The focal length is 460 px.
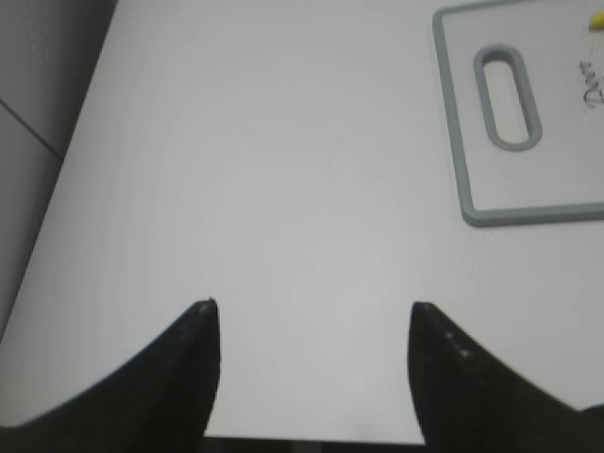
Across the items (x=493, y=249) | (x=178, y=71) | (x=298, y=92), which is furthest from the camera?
(x=178, y=71)

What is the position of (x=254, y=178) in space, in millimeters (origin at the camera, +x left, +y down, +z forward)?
(45, -30, 409)

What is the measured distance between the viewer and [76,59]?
0.543 m

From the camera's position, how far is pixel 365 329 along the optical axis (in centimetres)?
32.6

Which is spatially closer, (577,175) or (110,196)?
(577,175)

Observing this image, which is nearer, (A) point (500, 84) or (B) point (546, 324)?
(B) point (546, 324)

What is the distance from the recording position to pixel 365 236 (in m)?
0.360

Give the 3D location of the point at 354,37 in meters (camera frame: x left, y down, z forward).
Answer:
(-0.049, -0.175, 0.465)

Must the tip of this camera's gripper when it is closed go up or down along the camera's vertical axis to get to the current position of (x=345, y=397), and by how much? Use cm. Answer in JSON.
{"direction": "down", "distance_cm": 9.0}

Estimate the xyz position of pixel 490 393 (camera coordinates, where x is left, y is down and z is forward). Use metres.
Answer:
(-0.030, 0.030, 0.076)

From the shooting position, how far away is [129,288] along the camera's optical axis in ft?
1.254

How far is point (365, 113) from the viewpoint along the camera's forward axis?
0.417m

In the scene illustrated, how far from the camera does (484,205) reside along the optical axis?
1.144 ft

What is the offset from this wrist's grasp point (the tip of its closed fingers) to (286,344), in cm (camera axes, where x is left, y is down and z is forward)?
(1.5, 6.3, 21.3)

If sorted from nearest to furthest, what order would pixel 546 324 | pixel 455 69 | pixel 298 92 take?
pixel 546 324
pixel 455 69
pixel 298 92

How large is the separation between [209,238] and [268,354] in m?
0.112

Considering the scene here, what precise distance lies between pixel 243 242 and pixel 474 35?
283 millimetres

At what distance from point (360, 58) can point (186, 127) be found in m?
0.183

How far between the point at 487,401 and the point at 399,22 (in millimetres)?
448

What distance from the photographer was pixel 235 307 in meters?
0.355

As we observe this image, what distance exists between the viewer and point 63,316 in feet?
1.254

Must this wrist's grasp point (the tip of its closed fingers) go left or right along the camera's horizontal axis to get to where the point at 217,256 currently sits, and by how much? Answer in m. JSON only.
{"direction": "left", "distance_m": 0.074}

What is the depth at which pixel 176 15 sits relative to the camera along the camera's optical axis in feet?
1.777

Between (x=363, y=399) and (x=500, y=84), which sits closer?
(x=363, y=399)

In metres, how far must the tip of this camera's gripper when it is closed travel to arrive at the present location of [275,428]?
0.219

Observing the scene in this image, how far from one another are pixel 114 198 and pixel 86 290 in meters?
0.088

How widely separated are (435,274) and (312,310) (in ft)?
0.304
